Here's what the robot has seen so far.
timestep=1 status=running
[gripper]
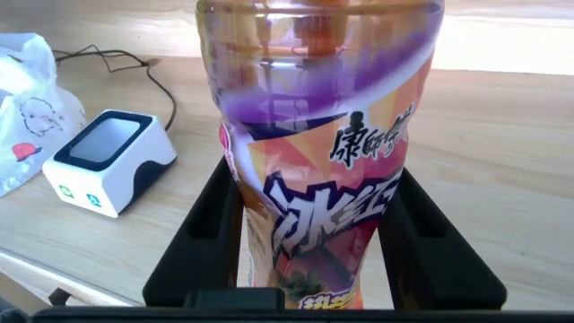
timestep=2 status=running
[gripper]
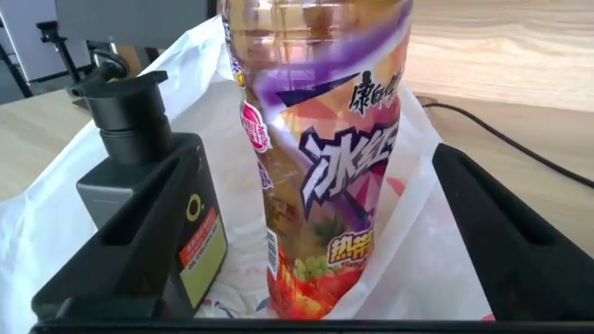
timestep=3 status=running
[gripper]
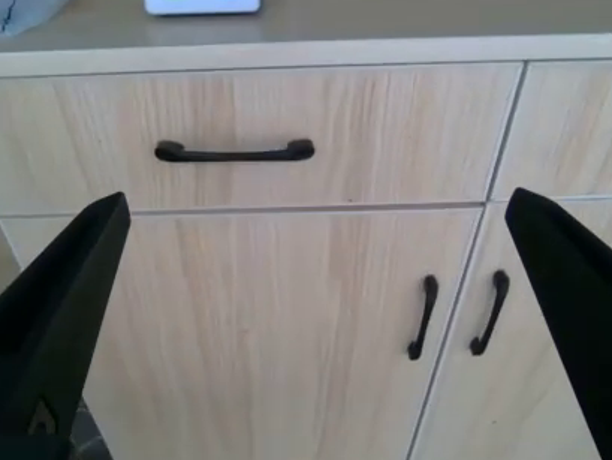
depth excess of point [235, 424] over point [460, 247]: 0.199 m
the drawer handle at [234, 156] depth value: 0.398 m
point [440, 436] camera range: 0.781 m
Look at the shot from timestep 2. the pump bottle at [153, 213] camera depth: 0.085 m
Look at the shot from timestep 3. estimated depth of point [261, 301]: 0.545 m
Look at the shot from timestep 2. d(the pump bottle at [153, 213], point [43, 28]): 1.138 m
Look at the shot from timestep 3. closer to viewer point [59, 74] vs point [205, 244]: point [59, 74]
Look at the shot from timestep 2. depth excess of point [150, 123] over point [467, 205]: 0.045 m
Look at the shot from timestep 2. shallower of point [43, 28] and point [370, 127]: point [370, 127]
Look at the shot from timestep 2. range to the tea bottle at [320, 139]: 0.095 m
